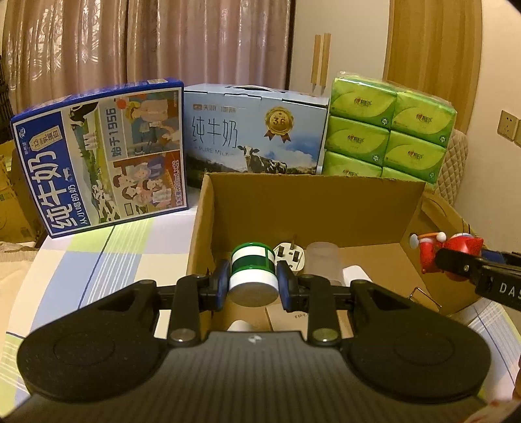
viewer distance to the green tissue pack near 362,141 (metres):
0.45
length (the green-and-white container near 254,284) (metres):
0.04
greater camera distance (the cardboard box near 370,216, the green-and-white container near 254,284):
cardboard box
